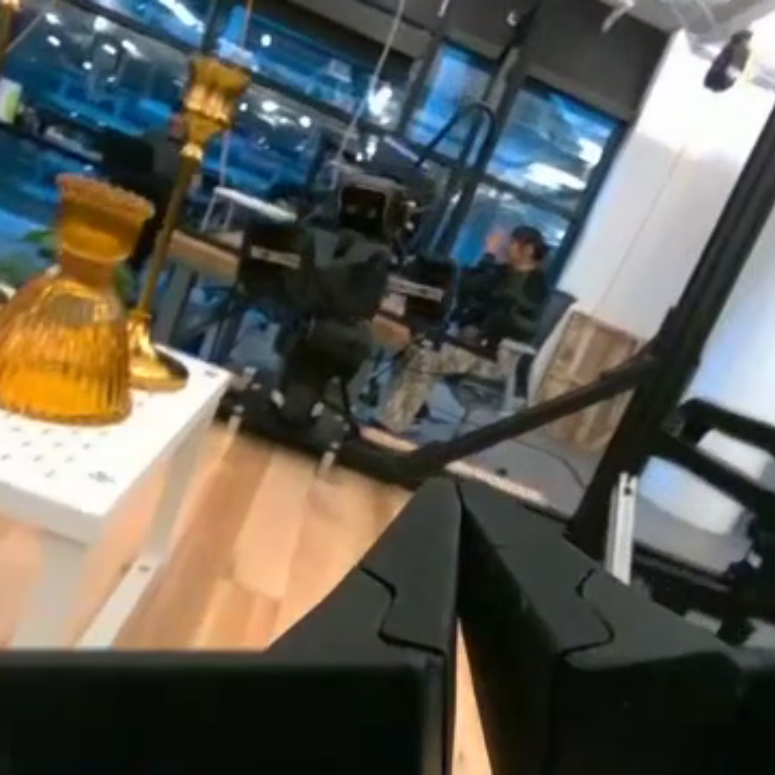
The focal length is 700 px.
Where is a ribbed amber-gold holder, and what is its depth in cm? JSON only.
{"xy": [41, 367], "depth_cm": 26.5}
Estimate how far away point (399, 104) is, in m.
3.25
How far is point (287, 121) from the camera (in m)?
3.28
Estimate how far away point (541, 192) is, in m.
3.36
